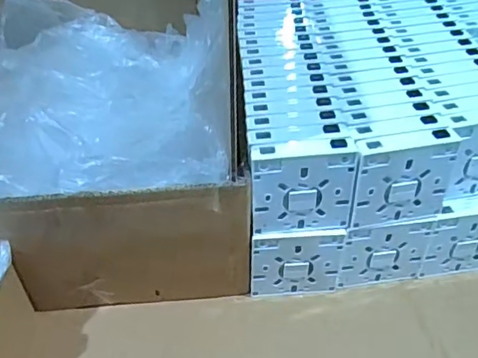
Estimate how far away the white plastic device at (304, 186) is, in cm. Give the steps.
Edges: (251, 181), (355, 181)
True size ~ 8.9 cm
Size in the image = 355 - 251 = 104 px
Focal length ~ 490 px
Distance from the camera = focal length * true size / size in the image = 490 * 8.9 / 104 = 41.9 cm
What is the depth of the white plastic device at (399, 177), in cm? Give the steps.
Edges: (356, 144), (460, 144)
True size ~ 9.0 cm
Size in the image = 460 - 356 = 104 px
Distance from the camera = focal length * true size / size in the image = 490 * 9.0 / 104 = 42.4 cm
